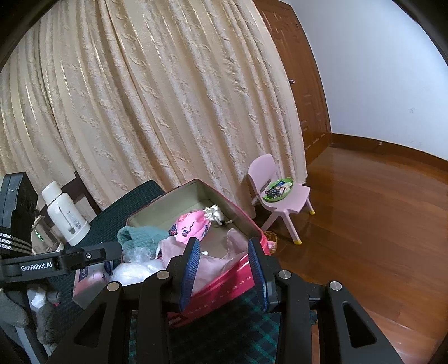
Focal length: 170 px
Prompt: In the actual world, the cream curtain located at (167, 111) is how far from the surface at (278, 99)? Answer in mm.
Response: My estimate is 799 millimeters.

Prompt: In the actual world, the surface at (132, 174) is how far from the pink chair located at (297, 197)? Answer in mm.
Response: My estimate is 939 millimeters.

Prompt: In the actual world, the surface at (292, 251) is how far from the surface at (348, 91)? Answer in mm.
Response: My estimate is 1945 millimeters.

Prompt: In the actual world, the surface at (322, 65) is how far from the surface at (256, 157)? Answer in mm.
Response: My estimate is 1701 millimeters.

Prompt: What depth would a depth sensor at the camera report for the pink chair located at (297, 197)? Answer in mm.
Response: Maybe 1001 millimeters.

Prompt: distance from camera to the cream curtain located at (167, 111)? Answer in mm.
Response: Estimated at 724 millimeters.

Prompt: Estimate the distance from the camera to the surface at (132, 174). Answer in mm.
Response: It's roughly 744 millimeters from the lens.

